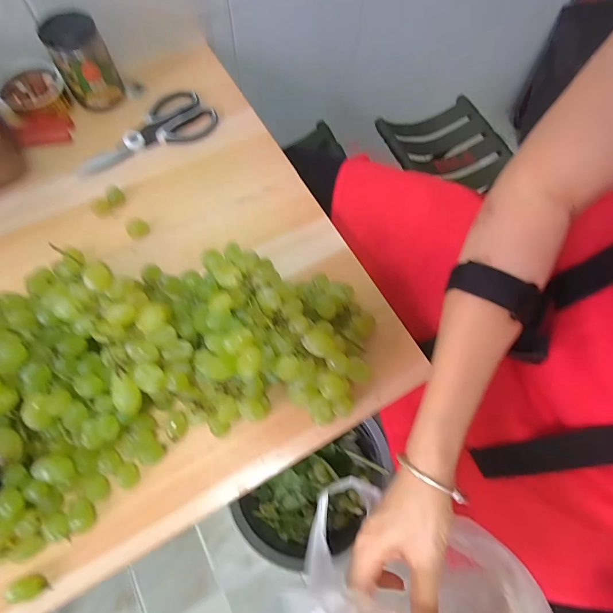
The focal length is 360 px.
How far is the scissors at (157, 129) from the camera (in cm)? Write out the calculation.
Opposite edges: (81, 168), (218, 121)
Real size parallel to the image plane: about 19.5 cm
Size in the image = sqrt((218 - 81)^2 + (168 - 121)^2) = 145 px
Depth = focal length * real size / size in the image = 360 * 19.5 / 145 = 48.4 cm
